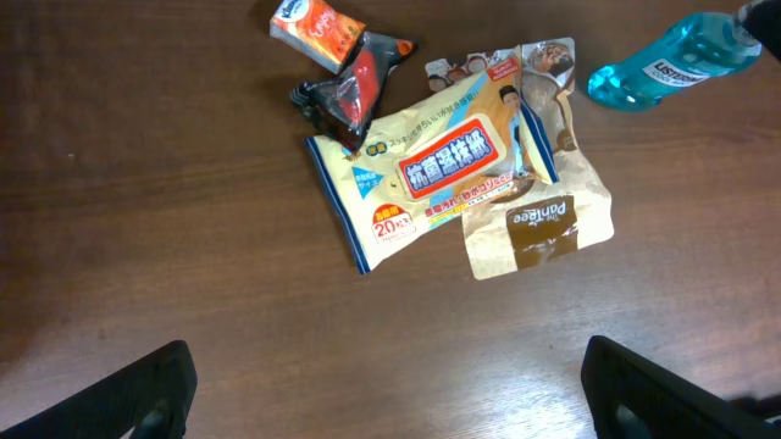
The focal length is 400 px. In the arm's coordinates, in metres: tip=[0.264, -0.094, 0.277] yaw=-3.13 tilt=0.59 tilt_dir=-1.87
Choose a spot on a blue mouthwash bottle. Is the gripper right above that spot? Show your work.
Blue mouthwash bottle: pixel (705, 49)
Going straight down, the gripper lands at: (327, 284)
Gap right in the picture ≈ 0.302 m
Gap up in the picture ≈ 0.204 m
Picture right, in the arm's axes = (cos(yaw), sin(yaw)) = (cos(-3.13), sin(-3.13)) = (-1.000, -0.012)
Picture up, in the arm's axes = (-sin(yaw), cos(yaw)) = (0.012, -1.000)
Move = gap right * picture right + gap up * picture up = 0.302 * (-1.000, -0.012) + 0.204 * (0.012, -1.000) = (-0.300, -0.208) m
Target = tip + move = (0.264, -0.094) + (-0.300, -0.208) = (-0.036, -0.302) m
Distance to move = sqrt((-0.300)^2 + (-0.208)^2) = 0.365 m
Lined up (within 0.02 m)? 0.365 >= 0.02, so no
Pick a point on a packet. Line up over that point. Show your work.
Packet: pixel (321, 32)
Going straight down, the gripper lands at: (327, 284)
Gap right in the picture ≈ -0.014 m
Gap up in the picture ≈ 0.229 m
Picture right, in the arm's axes = (cos(yaw), sin(yaw)) = (cos(-3.13), sin(-3.13)) = (-1.000, -0.012)
Picture up, in the arm's axes = (-sin(yaw), cos(yaw)) = (0.012, -1.000)
Move = gap right * picture right + gap up * picture up = -0.014 * (-1.000, -0.012) + 0.229 * (0.012, -1.000) = (0.017, -0.229) m
Target = tip + move = (0.264, -0.094) + (0.017, -0.229) = (0.281, -0.323) m
Distance to move = sqrt(0.017^2 + (-0.229)^2) = 0.230 m
Lined up to begin with (within 0.02 m)? 0.230 >= 0.02, so no
